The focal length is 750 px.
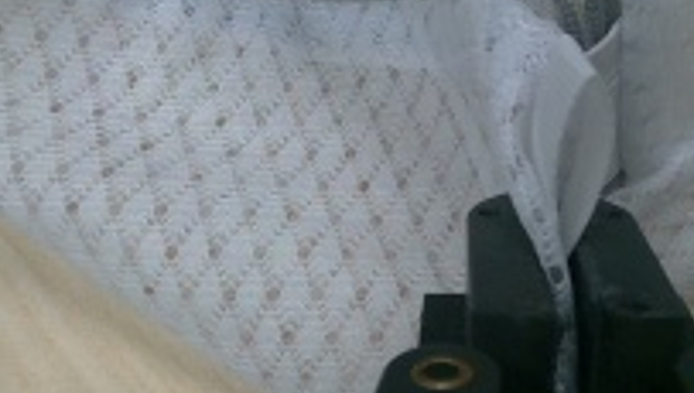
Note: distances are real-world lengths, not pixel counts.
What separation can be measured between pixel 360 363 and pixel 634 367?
0.152 ft

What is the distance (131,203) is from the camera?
0.432ft

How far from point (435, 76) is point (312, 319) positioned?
0.049 meters

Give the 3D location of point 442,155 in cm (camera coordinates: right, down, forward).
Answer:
(1.7, -0.7, 12.6)

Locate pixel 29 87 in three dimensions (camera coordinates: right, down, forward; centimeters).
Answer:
(-5.5, -1.9, 14.4)

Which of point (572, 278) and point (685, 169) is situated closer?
point (572, 278)

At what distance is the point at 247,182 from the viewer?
0.434ft

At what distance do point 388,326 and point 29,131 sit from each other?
7.3 cm

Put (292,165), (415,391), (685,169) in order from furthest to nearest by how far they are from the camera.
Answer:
1. (292,165)
2. (685,169)
3. (415,391)

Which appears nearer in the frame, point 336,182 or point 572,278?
point 572,278

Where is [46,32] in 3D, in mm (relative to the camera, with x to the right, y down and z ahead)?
(-54, -30, 149)

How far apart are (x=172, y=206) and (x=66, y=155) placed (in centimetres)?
2.1

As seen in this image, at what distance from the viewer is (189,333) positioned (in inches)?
5.35

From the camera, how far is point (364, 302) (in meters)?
0.116

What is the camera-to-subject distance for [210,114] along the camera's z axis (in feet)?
0.461

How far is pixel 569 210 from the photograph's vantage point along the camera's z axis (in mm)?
92

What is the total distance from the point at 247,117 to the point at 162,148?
0.015 m

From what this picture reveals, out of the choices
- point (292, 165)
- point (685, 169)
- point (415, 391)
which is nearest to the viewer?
point (415, 391)

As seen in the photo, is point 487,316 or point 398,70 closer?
point 487,316

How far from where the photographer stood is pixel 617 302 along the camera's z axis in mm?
73

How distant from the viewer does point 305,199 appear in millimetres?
129

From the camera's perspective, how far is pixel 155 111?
0.463 feet
